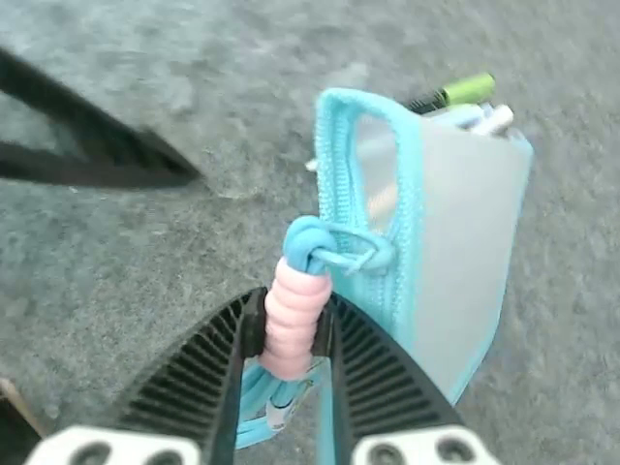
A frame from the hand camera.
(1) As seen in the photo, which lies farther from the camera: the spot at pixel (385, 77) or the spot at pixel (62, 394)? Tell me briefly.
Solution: I think the spot at pixel (385, 77).
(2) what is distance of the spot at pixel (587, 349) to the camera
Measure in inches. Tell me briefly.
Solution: Looks like 12.3 in.
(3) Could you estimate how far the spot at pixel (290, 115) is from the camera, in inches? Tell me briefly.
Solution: 11.5 in from the camera.
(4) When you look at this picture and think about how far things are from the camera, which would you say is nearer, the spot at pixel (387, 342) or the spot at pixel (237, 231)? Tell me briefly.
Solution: the spot at pixel (387, 342)
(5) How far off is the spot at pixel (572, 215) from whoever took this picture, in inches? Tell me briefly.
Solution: I'd say 12.8 in.
